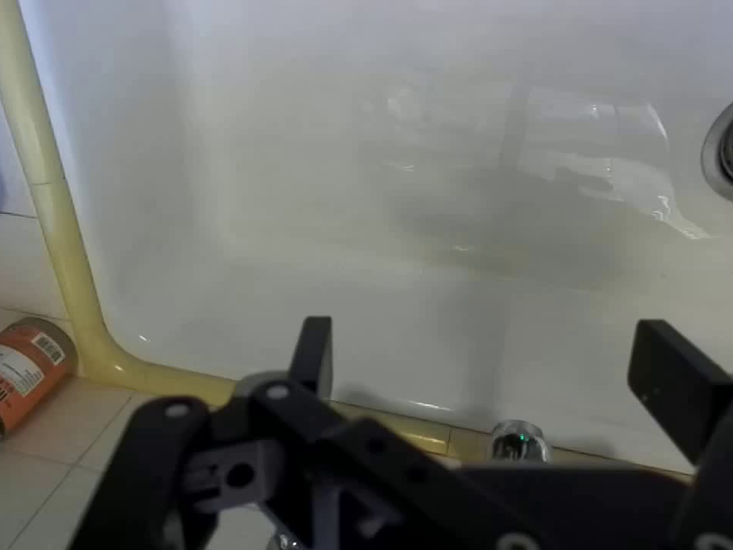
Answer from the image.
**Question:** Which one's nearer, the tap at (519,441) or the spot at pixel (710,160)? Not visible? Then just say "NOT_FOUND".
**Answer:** tap at (519,441)

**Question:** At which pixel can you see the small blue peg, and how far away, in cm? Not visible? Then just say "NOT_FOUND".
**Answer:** NOT_FOUND

